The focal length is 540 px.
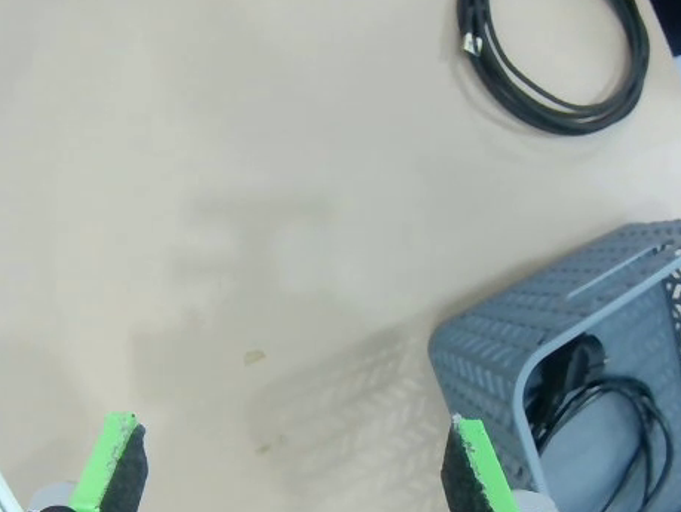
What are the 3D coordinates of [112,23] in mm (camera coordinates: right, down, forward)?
(-139, -144, 290)

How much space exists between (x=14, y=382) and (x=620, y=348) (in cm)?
42.1

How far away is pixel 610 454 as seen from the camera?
368 millimetres

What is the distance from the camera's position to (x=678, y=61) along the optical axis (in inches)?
56.34

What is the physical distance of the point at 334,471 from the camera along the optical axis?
0.326 meters

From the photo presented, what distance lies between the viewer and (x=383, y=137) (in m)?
0.327

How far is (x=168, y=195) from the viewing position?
0.988 feet

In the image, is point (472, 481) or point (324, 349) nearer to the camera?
point (472, 481)

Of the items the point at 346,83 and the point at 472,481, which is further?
the point at 346,83

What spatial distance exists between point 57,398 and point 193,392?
87mm

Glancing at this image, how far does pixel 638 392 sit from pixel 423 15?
31.8 centimetres

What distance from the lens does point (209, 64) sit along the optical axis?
0.996ft

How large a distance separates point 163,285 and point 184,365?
0.161ft

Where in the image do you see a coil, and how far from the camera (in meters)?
(555, 40), 0.352 meters

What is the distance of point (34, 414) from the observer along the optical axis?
28.6 centimetres

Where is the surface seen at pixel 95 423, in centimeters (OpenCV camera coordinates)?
(-14.9, 10.1, 29.4)

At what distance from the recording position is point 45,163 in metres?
0.285
